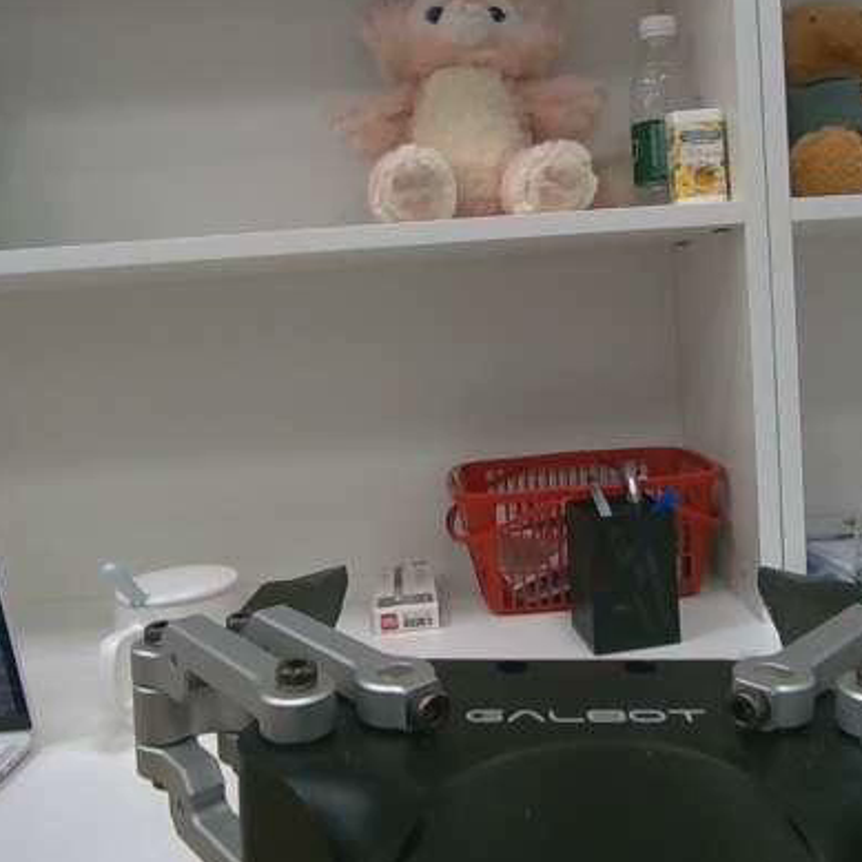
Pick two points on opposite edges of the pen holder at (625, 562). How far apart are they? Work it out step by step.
Real span ≈ 8.9 cm
Edges: (568, 562), (679, 562)
Apparent span = 679 − 568 = 111 px
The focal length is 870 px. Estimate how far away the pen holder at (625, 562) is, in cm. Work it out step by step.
Depth = focal length × real span ÷ apparent span = 870 × 8.9 ÷ 111 = 69.8 cm
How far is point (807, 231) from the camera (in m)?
0.79
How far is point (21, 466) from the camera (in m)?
0.91
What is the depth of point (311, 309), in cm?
90.8
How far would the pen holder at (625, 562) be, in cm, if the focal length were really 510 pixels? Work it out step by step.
Depth = focal length × real span ÷ apparent span = 510 × 8.9 ÷ 111 = 40.9 cm
